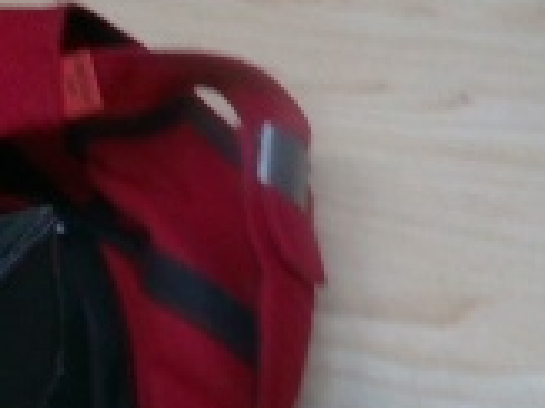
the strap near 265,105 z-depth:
21.6 centimetres.
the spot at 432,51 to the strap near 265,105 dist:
12.3 centimetres.
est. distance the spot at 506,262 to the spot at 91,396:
13.3 centimetres.
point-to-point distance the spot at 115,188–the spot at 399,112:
11.7 centimetres.
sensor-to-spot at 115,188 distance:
23.1 centimetres.
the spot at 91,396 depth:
20.1 centimetres.
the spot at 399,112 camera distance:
28.4 centimetres.
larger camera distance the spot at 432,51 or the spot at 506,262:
The spot at 432,51.
